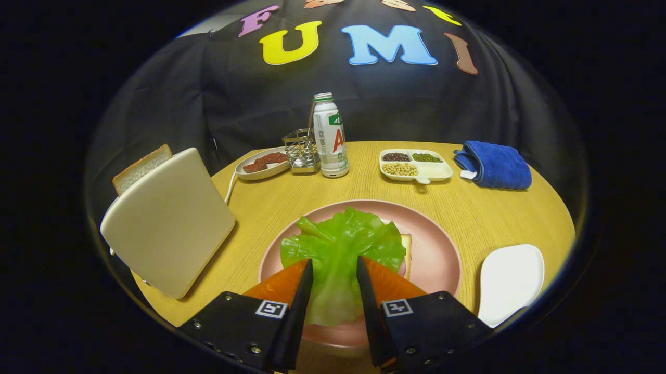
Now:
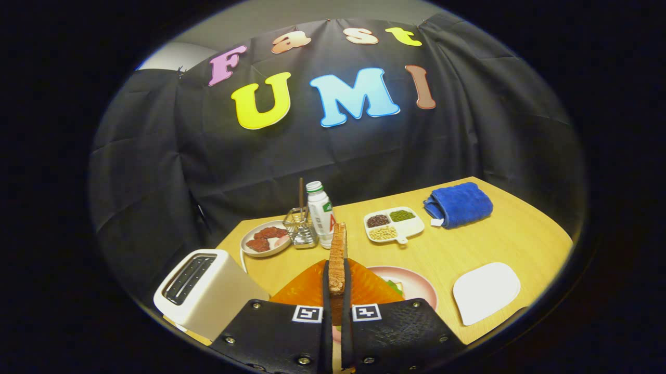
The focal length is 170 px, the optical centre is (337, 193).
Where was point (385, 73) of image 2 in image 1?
[423, 32]
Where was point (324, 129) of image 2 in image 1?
[351, 67]
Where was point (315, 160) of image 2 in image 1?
[337, 94]
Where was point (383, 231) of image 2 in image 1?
[401, 167]
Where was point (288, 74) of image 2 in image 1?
[319, 22]
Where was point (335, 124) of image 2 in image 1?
[365, 64]
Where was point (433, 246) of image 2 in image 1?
[460, 201]
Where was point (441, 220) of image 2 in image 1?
[473, 173]
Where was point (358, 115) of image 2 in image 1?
[390, 59]
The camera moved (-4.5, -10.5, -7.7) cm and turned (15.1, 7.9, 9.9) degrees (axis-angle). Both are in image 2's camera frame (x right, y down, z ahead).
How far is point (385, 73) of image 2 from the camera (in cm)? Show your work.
Match in image 1: (423, 32)
Lens distortion: too large to triangulate
Estimated depth ≈ 59.6 cm
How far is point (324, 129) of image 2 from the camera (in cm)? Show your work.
Match in image 1: (351, 67)
Lens distortion: too large to triangulate
Estimated depth ≈ 69.9 cm
